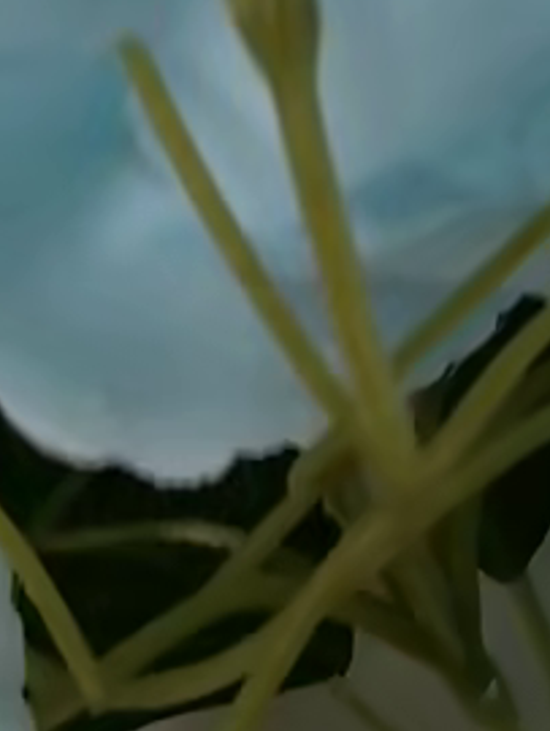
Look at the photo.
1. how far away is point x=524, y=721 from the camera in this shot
5.6 inches
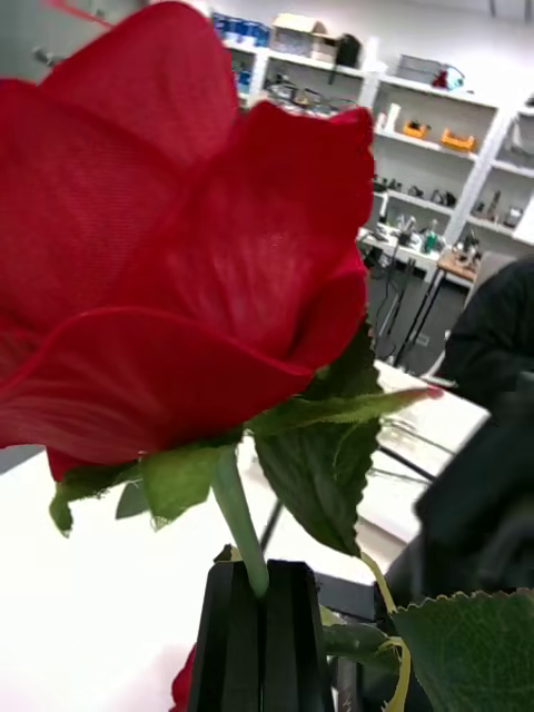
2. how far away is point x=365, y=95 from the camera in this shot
203.0 inches
